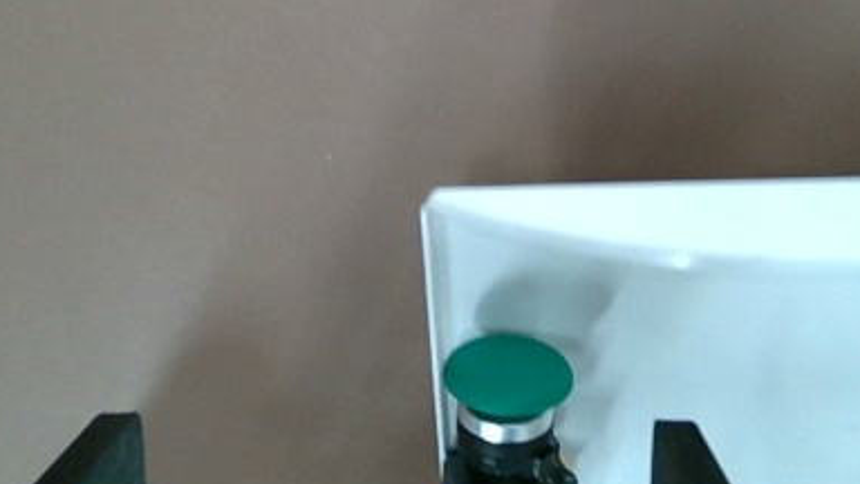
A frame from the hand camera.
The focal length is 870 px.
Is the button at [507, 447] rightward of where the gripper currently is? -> Yes.
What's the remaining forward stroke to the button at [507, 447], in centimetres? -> 8.5
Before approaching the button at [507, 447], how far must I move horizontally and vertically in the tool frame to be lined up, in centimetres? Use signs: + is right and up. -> (2.5, -4.4)
